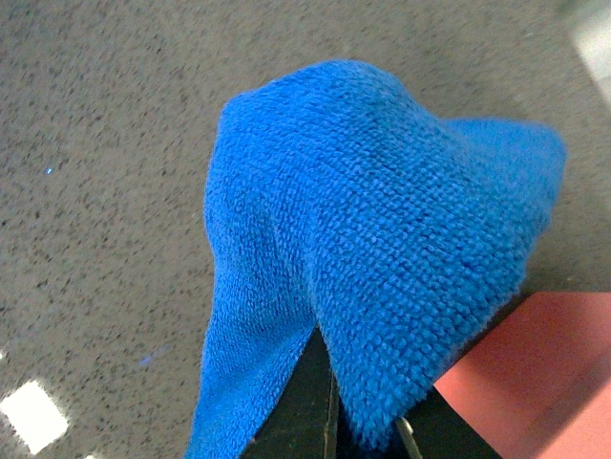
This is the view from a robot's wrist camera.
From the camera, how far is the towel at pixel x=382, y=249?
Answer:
Approximately 6.7 cm.
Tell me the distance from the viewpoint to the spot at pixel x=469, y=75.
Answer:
Approximately 29.6 cm.
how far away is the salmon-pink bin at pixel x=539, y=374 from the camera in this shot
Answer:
Approximately 19.2 cm.
